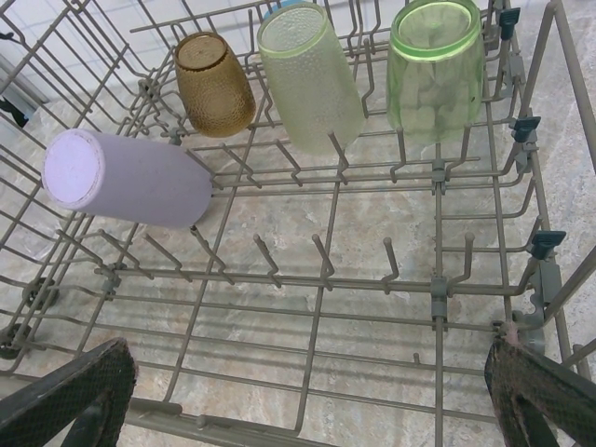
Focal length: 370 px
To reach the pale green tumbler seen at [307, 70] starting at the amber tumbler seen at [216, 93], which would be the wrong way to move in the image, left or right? left
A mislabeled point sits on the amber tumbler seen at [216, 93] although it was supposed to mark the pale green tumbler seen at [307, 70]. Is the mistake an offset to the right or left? left
